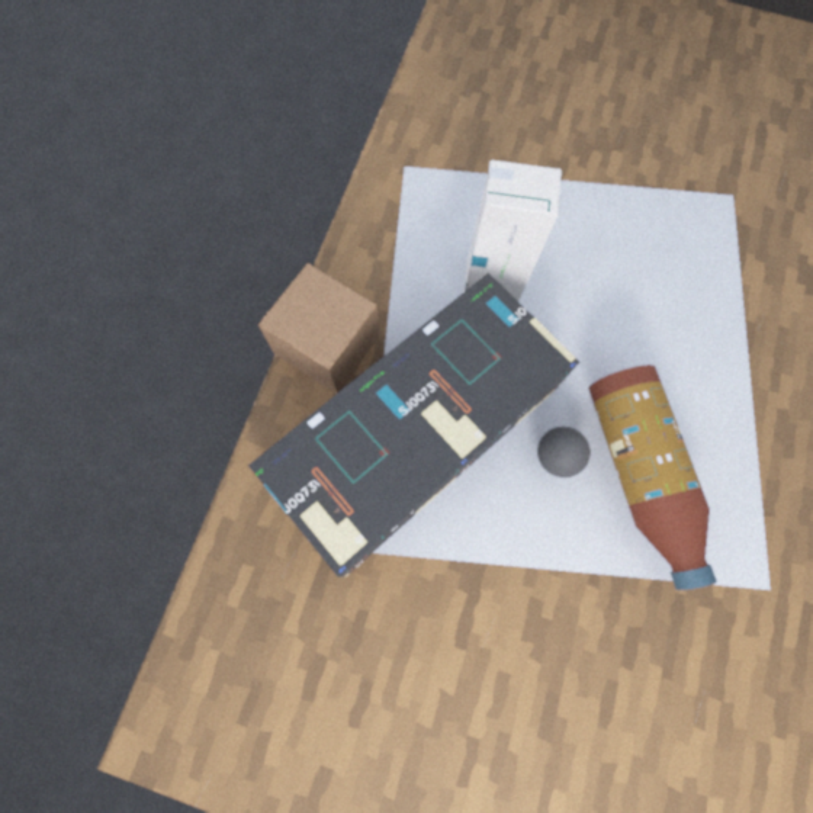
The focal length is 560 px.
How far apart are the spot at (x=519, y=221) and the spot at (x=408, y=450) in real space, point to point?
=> Around 18.6 cm
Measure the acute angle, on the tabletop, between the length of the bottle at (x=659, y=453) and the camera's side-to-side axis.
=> Around 77°
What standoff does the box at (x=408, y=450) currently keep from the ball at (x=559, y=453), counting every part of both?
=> Around 2.2 cm
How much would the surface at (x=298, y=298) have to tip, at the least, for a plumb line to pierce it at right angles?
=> Around 0°
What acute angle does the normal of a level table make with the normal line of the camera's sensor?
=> Around 17°
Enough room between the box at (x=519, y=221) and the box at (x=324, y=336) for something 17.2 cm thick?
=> No
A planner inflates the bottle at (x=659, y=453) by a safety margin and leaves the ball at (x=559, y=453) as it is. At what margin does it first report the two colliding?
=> Around 1.6 cm
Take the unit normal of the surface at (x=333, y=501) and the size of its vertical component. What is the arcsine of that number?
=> Around 90°
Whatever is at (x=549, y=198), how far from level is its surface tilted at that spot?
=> Around 0°
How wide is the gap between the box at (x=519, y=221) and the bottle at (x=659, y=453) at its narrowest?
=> Around 10.2 cm
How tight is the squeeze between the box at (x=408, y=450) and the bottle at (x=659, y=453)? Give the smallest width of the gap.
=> Around 2.1 cm
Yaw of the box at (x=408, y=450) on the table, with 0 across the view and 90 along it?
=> Around 41°
